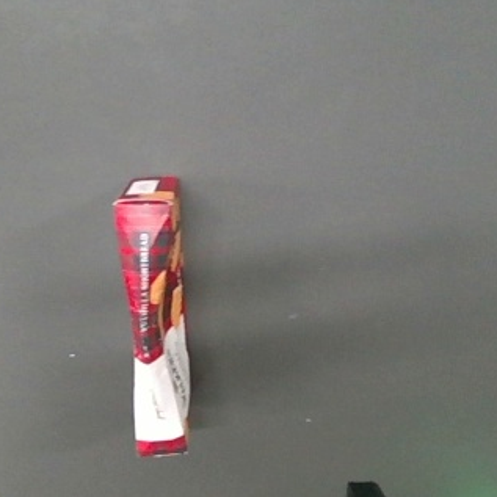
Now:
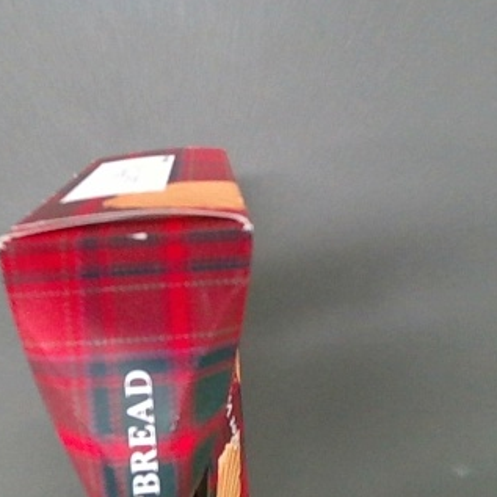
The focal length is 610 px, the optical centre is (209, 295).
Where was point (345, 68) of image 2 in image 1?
[235, 100]
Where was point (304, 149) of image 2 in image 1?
[214, 139]
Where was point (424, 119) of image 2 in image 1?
[273, 128]
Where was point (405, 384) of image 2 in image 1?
[263, 266]
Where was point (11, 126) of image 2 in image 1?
[66, 118]
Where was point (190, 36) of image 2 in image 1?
[159, 80]
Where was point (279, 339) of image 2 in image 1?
[198, 238]
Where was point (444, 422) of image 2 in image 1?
[284, 289]
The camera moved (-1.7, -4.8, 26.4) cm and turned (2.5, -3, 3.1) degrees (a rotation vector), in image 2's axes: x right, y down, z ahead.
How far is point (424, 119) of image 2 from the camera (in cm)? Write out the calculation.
Match in image 1: (273, 128)
Lens distortion: small
Without the rotation = (273, 128) rotated by (-2.5, 3, -3.1) degrees = (296, 151)
Parallax in x = 296 - 424 = -128 px
Pixels from centre = 296 - 209 = 87 px
Depth = (focal length * move right - pixels from centre * move ahead) / parallax = (610 * (-1.7) - 87 * 26.4) / (-128) = (-1037 - 2296.8) / (-128) = -3333.8 / (-128) = 26.0 cm
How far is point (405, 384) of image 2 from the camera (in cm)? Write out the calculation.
Match in image 1: (263, 266)
Lens distortion: small
Without the rotation = (263, 266) rotated by (-2.5, 3, -3.1) degrees = (294, 289)
Parallax in x = 294 - 405 = -111 px
Pixels from centre = 294 - 209 = 85 px
Depth = (focal length * move right - pixels from centre * move ahead) / parallax = (610 * (-1.7) - 85 * 26.4) / (-111) = (-1037 - 2244) / (-111) = -3281 / (-111) = 29.6 cm
